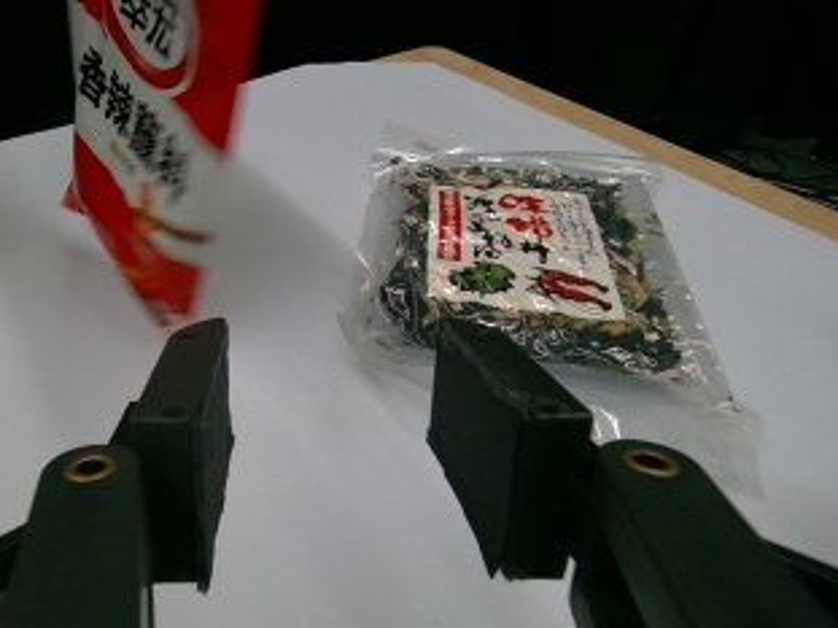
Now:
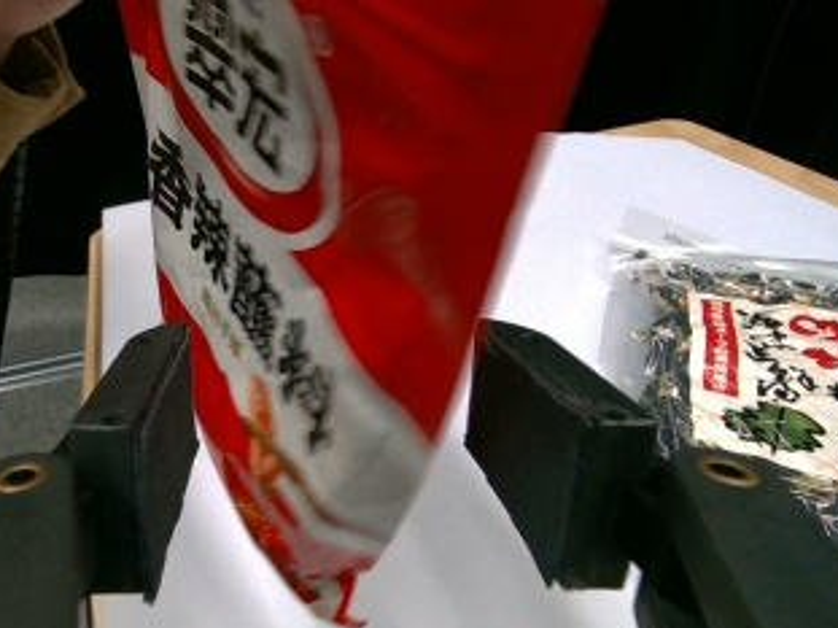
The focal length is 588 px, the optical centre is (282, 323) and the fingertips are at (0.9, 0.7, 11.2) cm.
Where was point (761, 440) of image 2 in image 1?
[474, 289]
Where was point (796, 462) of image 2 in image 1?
[496, 301]
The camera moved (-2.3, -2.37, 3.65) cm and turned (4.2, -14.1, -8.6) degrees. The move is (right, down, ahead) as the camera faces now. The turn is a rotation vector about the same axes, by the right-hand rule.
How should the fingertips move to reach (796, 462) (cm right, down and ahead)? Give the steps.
In image 1: (496, 301)
Lens distortion: small
With the camera's turn undone = (496, 301) rotated by (-4.2, 14.1, 8.6) degrees = (678, 393)
Shift in x = 678 − 796 = -118 px
Pixels from centre = 678 − 282 = 396 px
Depth = (focal length × move right − pixels from centre × move ahead) / shift = (588 × (-2.3) − 396 × 3.65) / (-118) = (-1352.4 − 1445.4) / (-118) = -2797.8 / (-118) = 23.7 cm
Right of the camera ≈ 20.9 cm
Down from the camera ≈ 5.6 cm
From the fingertips = (right, down, depth) − fingertips = (20.9, 5.6, 23.7) − (0.9, 0.7, 11.2) = (20.0, 4.9, 12.5) cm
Between the fingers? no
